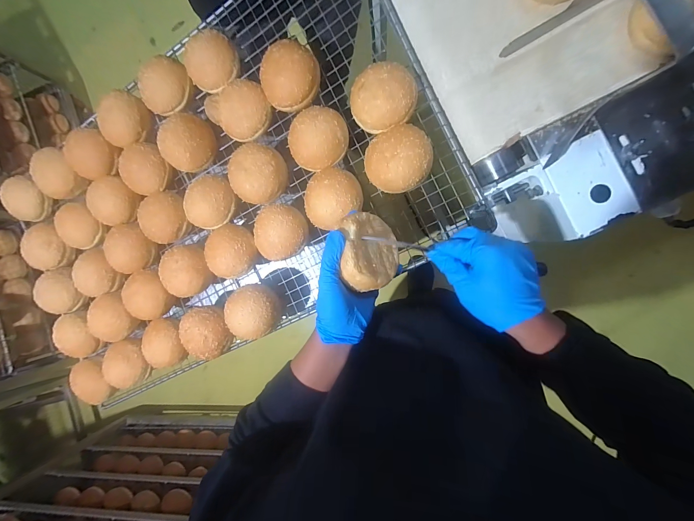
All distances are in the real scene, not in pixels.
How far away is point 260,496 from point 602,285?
1866 millimetres

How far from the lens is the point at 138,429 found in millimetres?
1436

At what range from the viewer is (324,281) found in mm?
335

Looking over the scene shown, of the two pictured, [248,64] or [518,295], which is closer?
[518,295]

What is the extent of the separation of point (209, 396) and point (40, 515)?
2.160 feet

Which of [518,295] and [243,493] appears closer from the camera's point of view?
[243,493]

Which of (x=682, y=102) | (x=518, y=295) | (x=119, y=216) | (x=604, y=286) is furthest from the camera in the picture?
(x=604, y=286)

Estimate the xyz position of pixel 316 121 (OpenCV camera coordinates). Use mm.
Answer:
(-45, -205, 437)

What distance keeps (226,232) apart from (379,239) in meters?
0.280

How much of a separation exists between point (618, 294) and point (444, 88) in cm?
165.7

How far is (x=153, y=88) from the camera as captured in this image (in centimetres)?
50.7

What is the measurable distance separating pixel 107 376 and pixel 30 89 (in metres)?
1.598

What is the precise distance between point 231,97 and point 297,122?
0.123 metres

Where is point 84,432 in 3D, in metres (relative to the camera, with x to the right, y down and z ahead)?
(-1.293, 0.847, 1.459)

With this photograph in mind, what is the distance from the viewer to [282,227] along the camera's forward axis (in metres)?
0.470

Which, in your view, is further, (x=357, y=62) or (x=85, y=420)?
(x=85, y=420)

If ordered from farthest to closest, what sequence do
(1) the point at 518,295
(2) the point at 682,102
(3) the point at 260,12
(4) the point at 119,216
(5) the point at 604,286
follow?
(5) the point at 604,286 > (4) the point at 119,216 > (3) the point at 260,12 > (2) the point at 682,102 > (1) the point at 518,295

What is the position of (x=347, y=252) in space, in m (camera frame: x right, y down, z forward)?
(0.000, -0.009, 0.332)

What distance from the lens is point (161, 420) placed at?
1467mm

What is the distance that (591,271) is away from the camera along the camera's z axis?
1.513 meters

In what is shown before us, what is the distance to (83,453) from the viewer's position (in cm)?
134.0

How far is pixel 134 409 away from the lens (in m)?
1.512

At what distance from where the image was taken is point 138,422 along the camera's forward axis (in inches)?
57.44
